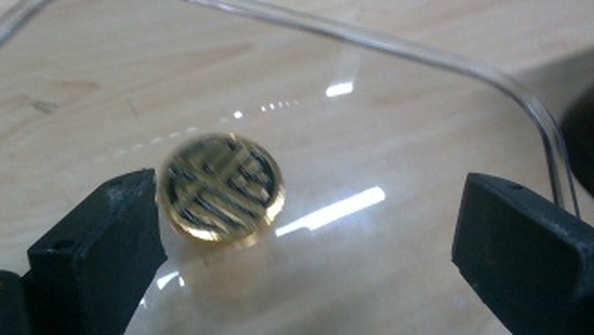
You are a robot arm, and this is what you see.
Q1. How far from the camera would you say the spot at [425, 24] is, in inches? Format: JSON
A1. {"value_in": 8.8}

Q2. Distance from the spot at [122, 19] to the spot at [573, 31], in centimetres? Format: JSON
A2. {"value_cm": 24.9}

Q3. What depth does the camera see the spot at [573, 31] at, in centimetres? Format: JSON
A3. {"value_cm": 24.1}

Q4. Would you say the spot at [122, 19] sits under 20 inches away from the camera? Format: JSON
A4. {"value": true}

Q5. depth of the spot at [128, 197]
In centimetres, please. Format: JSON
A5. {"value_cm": 7.8}

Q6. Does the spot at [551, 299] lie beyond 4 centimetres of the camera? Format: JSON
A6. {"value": true}

